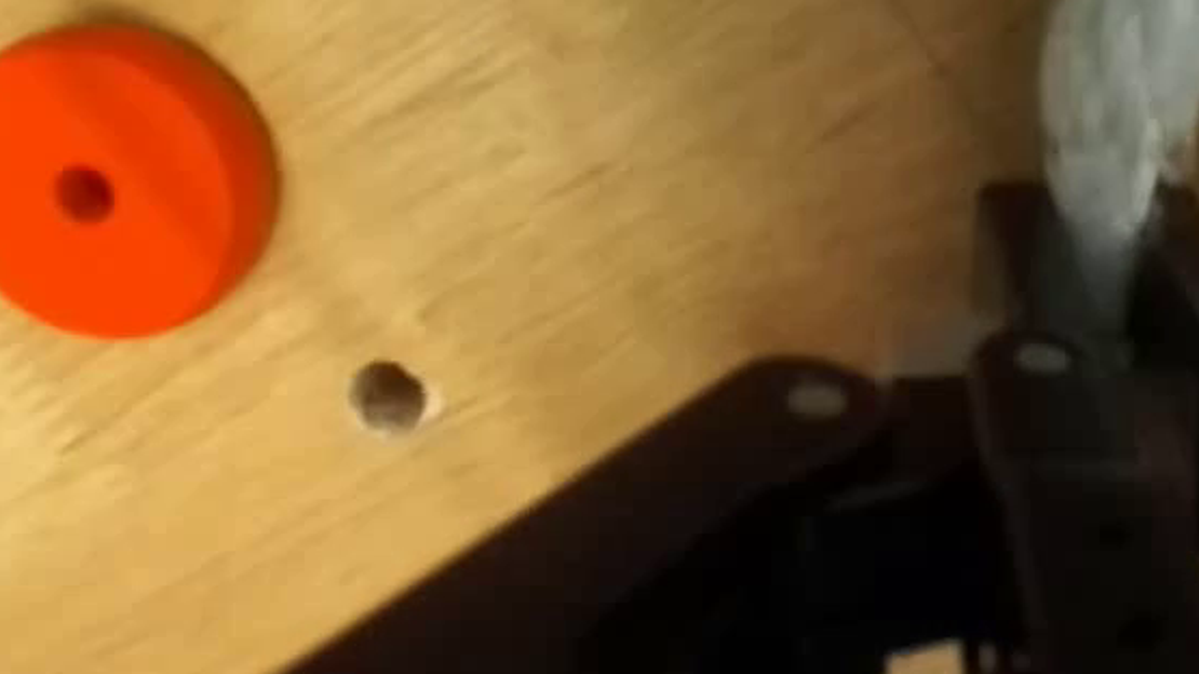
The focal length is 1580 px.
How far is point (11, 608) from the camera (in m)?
0.211
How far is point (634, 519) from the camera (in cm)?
10.5
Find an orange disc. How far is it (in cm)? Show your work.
Position in the image: (109, 169)
Edge pixels: (108, 24), (108, 335)
Apparent size = 335 - 24 = 311 px
Physical size ~ 3.7 cm
Distance from the camera = focal length * physical size / apparent size = 1580 * 3.7 / 311 = 18.8 cm
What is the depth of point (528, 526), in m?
0.105
